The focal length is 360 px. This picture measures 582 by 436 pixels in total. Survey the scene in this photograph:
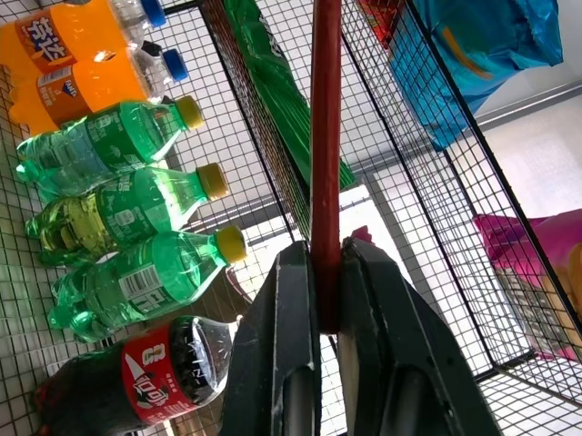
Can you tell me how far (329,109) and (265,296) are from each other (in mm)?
50

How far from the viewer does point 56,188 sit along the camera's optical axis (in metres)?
0.303

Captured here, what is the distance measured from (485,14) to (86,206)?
316mm

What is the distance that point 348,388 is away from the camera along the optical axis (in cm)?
7.1

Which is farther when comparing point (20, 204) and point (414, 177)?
point (414, 177)

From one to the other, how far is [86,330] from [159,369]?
0.095 meters

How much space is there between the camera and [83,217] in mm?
281

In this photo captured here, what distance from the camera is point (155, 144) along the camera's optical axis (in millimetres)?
315

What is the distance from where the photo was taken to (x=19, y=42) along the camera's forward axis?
1.036ft

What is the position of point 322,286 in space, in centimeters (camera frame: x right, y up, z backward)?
(0.8, -1.7, -8.7)

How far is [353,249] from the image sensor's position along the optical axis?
89 millimetres

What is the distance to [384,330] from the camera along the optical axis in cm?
6.4

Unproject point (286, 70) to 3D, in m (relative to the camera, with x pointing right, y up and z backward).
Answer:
(-0.001, 0.072, -0.177)

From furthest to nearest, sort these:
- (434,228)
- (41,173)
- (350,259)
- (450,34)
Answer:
(434,228), (41,173), (450,34), (350,259)

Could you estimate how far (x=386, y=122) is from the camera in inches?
16.50

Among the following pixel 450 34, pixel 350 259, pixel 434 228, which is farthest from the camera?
pixel 434 228

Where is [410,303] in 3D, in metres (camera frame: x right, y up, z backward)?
(0.024, -0.017, -0.069)

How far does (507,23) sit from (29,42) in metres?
0.382

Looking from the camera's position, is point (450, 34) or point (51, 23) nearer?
point (450, 34)

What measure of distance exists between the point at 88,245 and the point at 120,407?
12.8 centimetres

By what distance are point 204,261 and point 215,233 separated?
2.3 centimetres

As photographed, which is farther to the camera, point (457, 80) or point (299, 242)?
point (457, 80)

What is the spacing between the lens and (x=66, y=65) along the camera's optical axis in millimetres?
322
